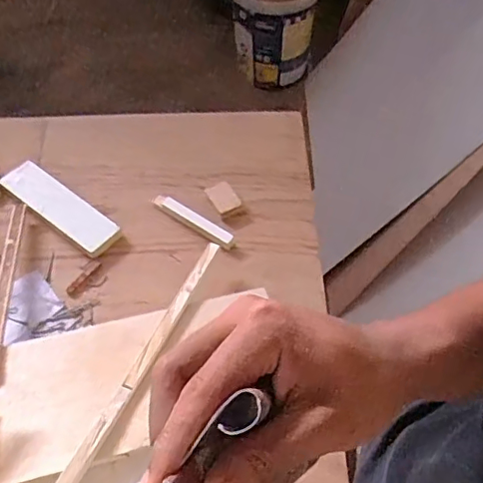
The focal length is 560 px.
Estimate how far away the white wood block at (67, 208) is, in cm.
80.4
